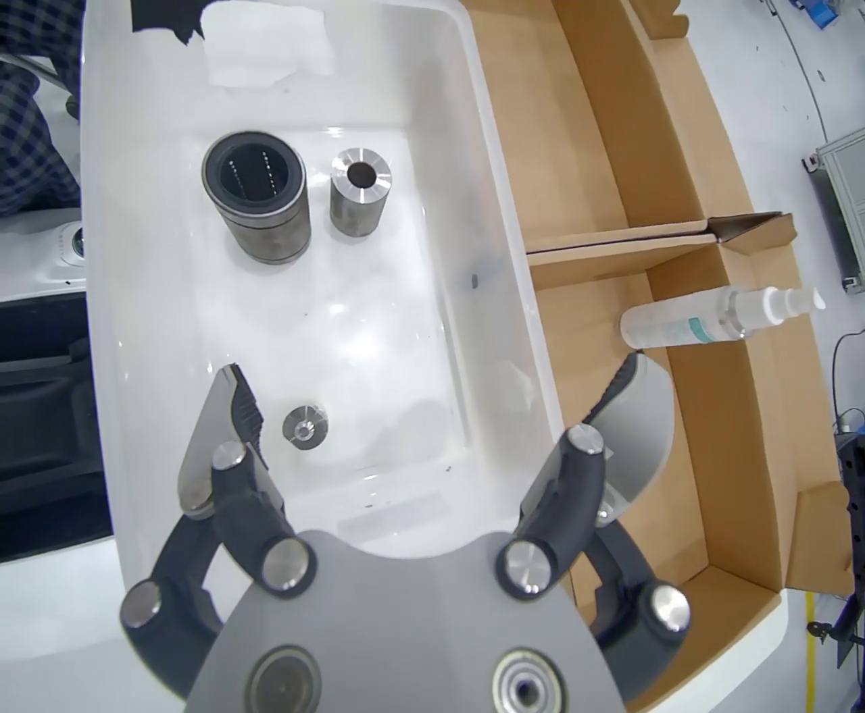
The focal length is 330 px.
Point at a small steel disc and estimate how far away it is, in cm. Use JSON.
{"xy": [306, 425], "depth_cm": 22.2}
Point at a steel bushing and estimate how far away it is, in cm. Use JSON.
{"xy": [359, 182], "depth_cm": 21.1}
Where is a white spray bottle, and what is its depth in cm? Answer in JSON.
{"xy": [695, 322], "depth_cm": 22.8}
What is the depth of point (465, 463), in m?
0.252
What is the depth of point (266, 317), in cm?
22.9
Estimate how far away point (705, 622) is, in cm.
24.3
